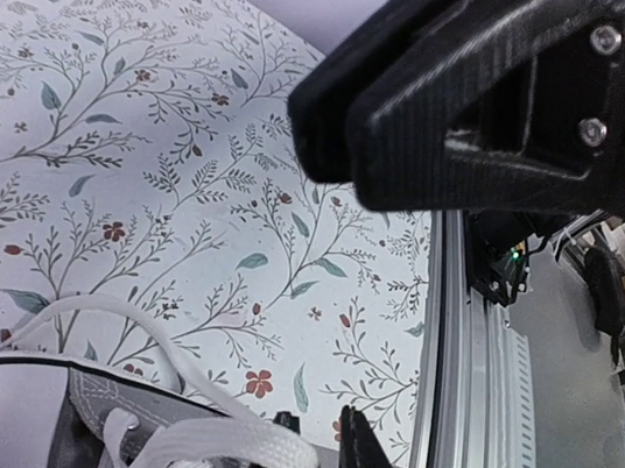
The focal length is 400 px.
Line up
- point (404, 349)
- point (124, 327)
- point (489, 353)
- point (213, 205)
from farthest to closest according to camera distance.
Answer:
1. point (489, 353)
2. point (404, 349)
3. point (213, 205)
4. point (124, 327)

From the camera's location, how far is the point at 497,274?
17.11 inches

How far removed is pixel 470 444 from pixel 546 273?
0.408m

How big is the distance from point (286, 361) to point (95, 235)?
0.136m

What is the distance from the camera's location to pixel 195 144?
11.57 inches

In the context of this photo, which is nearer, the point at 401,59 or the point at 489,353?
the point at 401,59

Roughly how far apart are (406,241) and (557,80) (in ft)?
1.047

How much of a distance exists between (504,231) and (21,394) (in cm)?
47.6

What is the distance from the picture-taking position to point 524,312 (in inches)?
17.68

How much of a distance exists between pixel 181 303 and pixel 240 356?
0.150 feet

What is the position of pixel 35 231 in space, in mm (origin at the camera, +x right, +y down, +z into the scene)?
(-154, -1, 185)

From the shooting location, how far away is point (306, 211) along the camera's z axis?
1.062ft

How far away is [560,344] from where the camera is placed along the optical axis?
470 millimetres

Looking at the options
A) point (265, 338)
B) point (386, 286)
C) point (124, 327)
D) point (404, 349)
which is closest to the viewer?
point (124, 327)

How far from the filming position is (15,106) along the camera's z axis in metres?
0.213

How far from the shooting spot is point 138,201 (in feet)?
0.775

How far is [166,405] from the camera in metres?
0.151

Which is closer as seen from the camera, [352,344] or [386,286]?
[352,344]

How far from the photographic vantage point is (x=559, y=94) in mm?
72

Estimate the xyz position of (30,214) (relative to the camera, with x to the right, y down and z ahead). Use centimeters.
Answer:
(-16.0, -1.0, 18.8)

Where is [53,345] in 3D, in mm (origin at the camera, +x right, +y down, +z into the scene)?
(-127, 55, 161)

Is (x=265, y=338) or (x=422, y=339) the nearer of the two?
(x=265, y=338)

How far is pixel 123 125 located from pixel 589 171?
0.928ft
